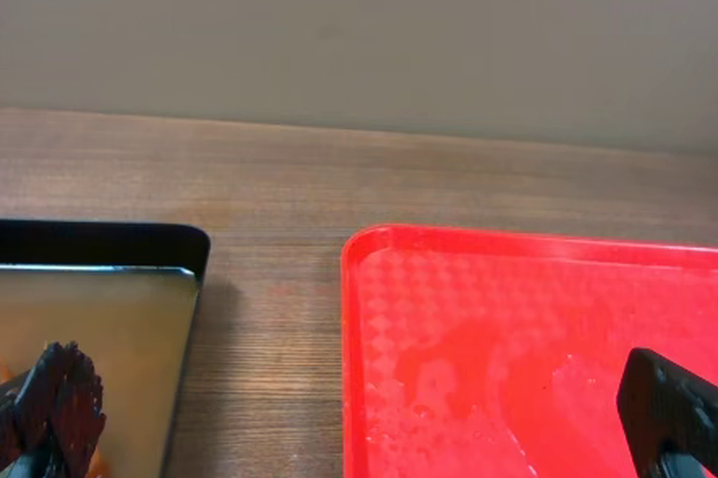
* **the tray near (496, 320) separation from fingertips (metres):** 0.290
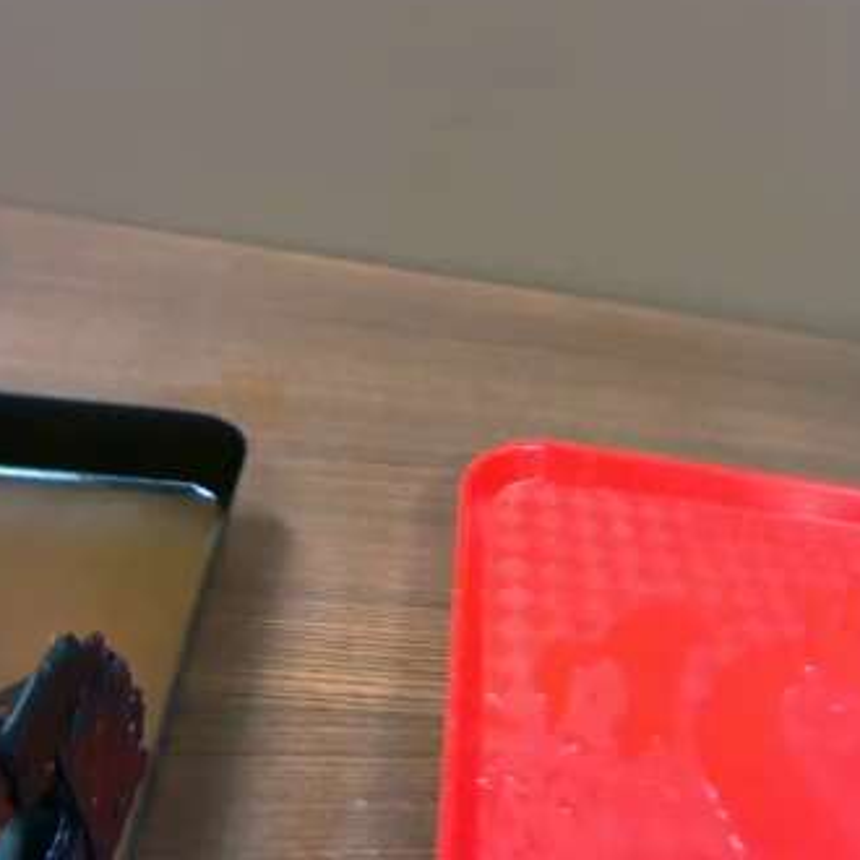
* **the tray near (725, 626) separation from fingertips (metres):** 0.283
